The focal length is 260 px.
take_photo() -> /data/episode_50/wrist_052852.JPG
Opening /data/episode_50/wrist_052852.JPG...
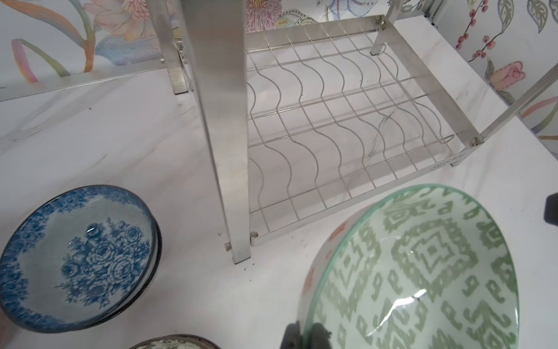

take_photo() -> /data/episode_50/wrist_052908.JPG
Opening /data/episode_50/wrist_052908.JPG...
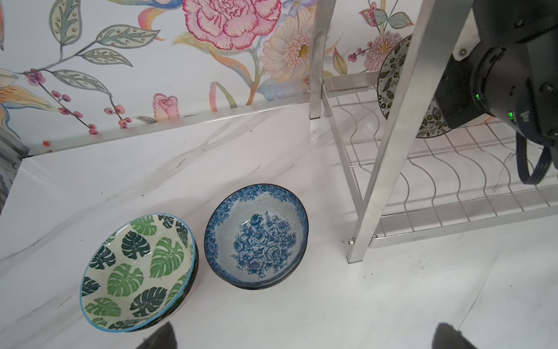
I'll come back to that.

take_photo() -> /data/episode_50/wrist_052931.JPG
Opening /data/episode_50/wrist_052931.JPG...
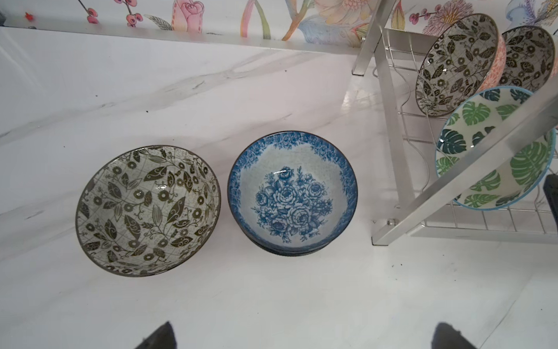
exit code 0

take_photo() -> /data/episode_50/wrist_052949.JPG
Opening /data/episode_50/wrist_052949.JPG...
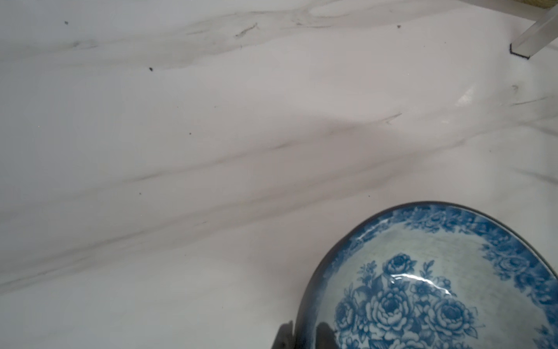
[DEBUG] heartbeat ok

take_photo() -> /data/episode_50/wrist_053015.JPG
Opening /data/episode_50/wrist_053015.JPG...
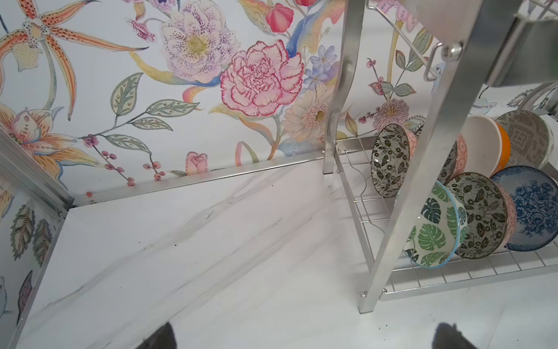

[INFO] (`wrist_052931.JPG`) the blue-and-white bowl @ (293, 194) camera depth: 28.4 centimeters.
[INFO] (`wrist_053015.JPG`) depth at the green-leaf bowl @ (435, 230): 35.1 centimeters.
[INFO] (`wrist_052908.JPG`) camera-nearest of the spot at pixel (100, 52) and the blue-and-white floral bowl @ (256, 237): The blue-and-white floral bowl @ (256, 237).
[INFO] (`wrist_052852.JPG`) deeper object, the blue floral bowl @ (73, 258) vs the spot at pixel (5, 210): The spot at pixel (5, 210).
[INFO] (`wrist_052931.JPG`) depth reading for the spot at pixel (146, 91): 37.1 centimeters.
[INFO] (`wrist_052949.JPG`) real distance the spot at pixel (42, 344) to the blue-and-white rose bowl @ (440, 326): 21.1 centimeters.
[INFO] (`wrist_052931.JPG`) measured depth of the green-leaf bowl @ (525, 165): 23.1 centimeters.
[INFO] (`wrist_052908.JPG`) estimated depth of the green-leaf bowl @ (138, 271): 33.4 centimeters.
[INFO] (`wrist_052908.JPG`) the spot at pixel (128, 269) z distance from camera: 32.9 centimeters.
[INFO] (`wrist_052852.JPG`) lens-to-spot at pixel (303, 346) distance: 8.0 centimeters.
